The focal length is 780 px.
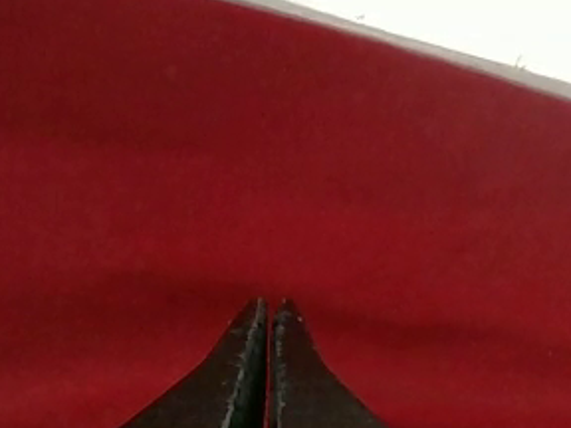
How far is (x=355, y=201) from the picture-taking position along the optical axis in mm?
195

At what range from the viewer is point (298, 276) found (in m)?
0.21

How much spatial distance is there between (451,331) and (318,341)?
0.127 feet

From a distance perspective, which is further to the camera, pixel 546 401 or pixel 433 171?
pixel 546 401

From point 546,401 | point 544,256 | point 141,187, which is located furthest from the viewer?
point 546,401

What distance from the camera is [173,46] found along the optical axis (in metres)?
0.17

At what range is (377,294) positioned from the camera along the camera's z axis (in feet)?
0.69

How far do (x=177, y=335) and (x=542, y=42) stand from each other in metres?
0.12

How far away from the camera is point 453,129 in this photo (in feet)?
0.61

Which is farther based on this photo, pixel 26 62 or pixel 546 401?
pixel 546 401

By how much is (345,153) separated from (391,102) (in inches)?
0.66

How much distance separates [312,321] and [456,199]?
0.05 metres

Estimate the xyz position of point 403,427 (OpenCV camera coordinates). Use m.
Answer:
(0.036, 0.065, 0.235)

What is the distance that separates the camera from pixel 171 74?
0.17 meters

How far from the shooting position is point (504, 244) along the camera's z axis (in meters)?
0.21

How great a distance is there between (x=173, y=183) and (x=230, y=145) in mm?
17

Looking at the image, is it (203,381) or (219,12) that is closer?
(203,381)

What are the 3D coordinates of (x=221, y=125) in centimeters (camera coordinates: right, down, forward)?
(-1.5, -2.1, 18.1)

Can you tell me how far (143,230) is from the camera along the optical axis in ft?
0.63

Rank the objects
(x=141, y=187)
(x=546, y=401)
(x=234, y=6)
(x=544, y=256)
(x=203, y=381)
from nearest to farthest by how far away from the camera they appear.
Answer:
(x=203, y=381)
(x=234, y=6)
(x=141, y=187)
(x=544, y=256)
(x=546, y=401)

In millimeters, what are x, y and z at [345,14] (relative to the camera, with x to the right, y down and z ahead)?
(13, -44, 171)

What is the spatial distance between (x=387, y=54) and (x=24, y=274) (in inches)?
4.12

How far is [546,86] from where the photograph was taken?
0.18 meters
